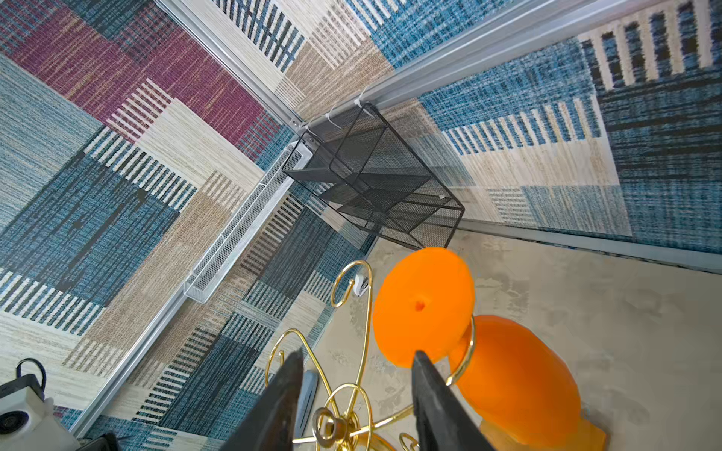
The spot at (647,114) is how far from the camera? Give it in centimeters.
26.1 cm.
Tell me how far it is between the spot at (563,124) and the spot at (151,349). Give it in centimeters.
94.8 cm.
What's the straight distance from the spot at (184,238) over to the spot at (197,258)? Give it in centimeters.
5.9 cm.
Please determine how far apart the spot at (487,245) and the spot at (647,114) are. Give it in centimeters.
32.2 cm.
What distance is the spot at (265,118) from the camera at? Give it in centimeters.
72.5 cm.
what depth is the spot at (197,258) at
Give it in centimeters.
67.8 cm.
